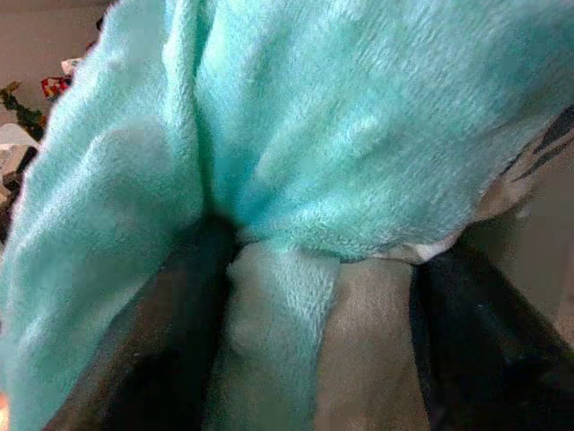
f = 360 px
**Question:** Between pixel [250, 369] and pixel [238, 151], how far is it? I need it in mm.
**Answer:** Estimated: 44 mm.

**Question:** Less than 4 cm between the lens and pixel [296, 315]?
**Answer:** No

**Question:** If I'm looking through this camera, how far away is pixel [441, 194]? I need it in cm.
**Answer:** Around 7.1 cm.

